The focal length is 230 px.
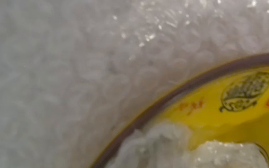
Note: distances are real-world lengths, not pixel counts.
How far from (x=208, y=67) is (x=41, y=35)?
58mm

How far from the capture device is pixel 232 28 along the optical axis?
0.086m

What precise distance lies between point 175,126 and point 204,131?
1.6cm

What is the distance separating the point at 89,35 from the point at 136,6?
0.057 feet

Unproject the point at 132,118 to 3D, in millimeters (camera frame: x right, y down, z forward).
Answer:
(0, 13, 95)

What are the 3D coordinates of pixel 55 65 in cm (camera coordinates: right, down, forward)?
(-2.4, -0.6, 8.2)

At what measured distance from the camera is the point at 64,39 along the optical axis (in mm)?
79

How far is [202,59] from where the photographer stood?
0.089m

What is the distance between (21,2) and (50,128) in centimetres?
4.0

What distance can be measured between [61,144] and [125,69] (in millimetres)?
35

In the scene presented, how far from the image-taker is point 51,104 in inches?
3.44

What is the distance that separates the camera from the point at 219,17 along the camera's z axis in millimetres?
83

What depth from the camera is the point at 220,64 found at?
0.299 feet

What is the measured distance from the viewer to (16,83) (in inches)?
3.25

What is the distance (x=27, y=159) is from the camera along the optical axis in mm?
94

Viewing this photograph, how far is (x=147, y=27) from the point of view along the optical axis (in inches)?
3.19

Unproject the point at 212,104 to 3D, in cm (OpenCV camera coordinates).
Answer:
(3.4, 0.9, 9.7)
